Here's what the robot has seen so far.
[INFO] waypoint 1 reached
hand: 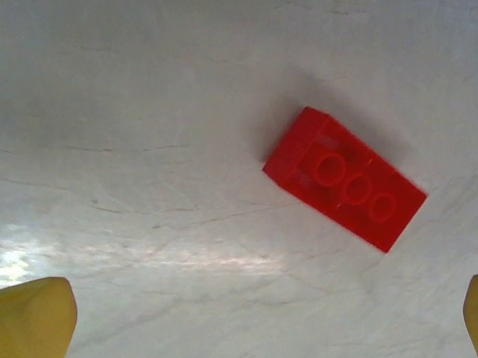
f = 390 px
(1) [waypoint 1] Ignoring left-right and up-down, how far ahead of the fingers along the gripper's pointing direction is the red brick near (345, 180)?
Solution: 2.4 inches
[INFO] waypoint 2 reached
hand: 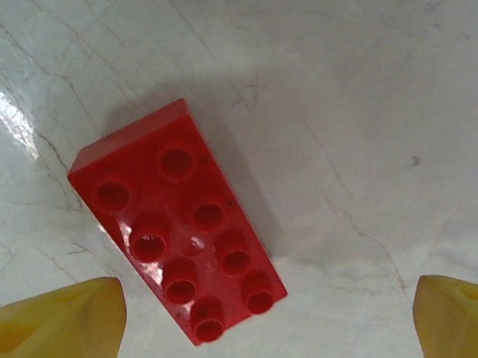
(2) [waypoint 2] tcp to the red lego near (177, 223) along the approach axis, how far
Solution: 0.5 inches
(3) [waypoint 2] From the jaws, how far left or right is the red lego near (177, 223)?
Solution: 0.9 inches to the left
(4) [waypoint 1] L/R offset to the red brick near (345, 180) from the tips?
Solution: 1.2 inches to the right
